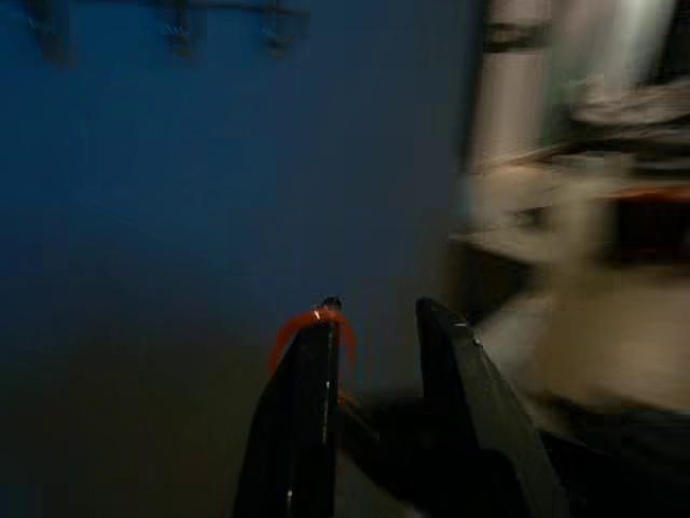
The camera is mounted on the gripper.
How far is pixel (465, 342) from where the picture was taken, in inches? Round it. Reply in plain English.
From where the picture was taken, pixel (465, 342) is about 3 in away.

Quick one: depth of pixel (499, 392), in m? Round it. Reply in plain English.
Seen from the camera, pixel (499, 392) lies at a depth of 0.08 m.

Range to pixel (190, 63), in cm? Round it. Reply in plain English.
From where the picture was taken, pixel (190, 63) is about 20 cm away.

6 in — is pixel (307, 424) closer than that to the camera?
yes

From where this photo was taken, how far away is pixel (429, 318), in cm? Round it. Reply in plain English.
The range from the camera to pixel (429, 318) is 10 cm.

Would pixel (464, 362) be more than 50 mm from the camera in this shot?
yes

